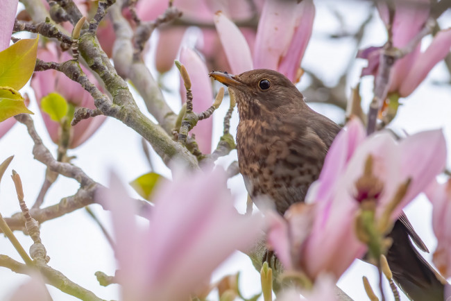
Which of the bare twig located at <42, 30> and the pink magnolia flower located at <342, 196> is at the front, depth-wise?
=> the pink magnolia flower
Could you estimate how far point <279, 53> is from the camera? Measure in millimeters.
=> 649 millimeters
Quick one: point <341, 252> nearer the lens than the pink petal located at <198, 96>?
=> yes
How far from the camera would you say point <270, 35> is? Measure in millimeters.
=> 640 millimeters
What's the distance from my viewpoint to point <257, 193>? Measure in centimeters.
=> 73.1 centimeters
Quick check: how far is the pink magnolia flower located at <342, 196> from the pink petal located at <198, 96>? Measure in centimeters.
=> 24.2 centimeters
